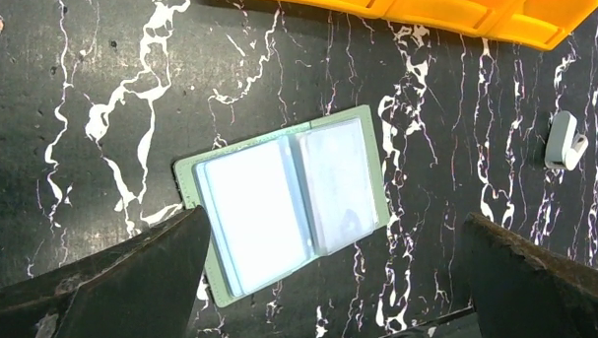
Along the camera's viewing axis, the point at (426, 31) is three hundred seventy-three millimetres out.
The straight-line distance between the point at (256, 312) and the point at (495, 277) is two hundred twenty-nine millimetres.
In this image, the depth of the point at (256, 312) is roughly three hundred eleven millimetres.
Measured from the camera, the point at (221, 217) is two hundred eighty-one millimetres away.
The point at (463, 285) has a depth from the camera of four hundred thirty-four millimetres.
